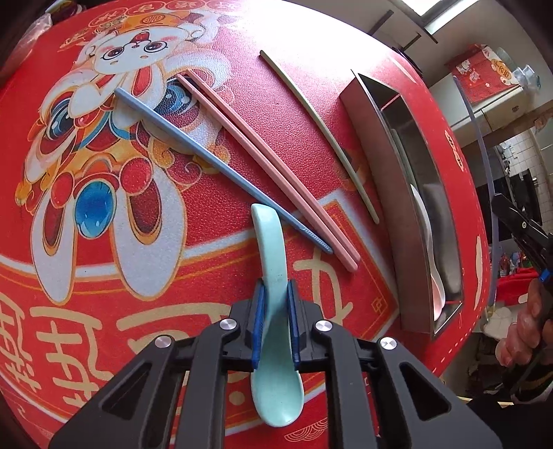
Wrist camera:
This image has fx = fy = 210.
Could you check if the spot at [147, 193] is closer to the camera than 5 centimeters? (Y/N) N.
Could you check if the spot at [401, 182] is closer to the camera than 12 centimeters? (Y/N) N.
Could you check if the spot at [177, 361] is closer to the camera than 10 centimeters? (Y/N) Y.
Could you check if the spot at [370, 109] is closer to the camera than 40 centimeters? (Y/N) Y.
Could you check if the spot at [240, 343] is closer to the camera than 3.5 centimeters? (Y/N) N.
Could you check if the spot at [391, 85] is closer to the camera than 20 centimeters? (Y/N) N.
